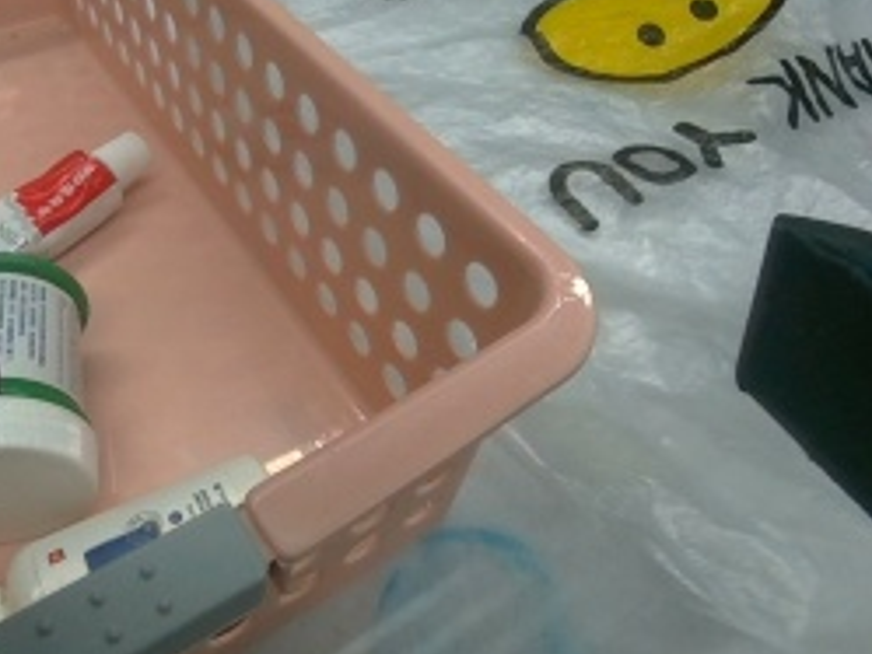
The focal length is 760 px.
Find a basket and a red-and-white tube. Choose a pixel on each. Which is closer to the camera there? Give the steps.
Basket: at (499, 306), depth ≈ 13.6 cm
Red-and-white tube: at (61, 194), depth ≈ 22.2 cm
Comparison: 13.6 < 22.2
Closer: basket
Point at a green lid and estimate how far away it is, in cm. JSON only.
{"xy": [43, 271], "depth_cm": 18.0}
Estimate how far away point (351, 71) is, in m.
0.16
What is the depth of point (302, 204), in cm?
18.9
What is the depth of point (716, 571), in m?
0.18
